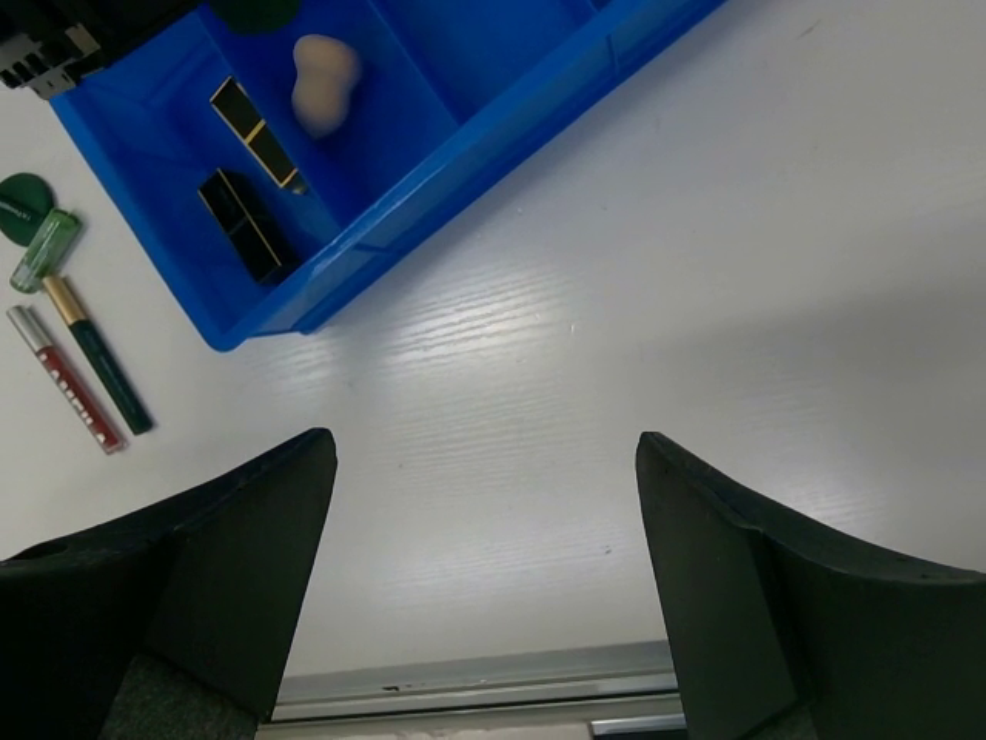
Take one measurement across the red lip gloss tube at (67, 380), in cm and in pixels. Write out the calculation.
Real span ≈ 13.2 cm
Opposite edges: (15, 307), (117, 450)
Span in the image = √((117 - 15)² + (450 - 307)²) = 176 px
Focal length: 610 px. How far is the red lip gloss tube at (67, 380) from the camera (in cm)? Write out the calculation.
Distance from the camera = focal length · real span / span in the image = 610 · 13.2 / 176 = 45.8 cm
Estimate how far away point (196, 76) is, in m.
0.386
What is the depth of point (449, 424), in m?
0.383
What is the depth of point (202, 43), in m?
0.372
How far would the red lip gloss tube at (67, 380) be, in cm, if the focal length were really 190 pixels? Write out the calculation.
Distance from the camera = focal length · real span / span in the image = 190 · 13.2 / 176 = 14.2 cm
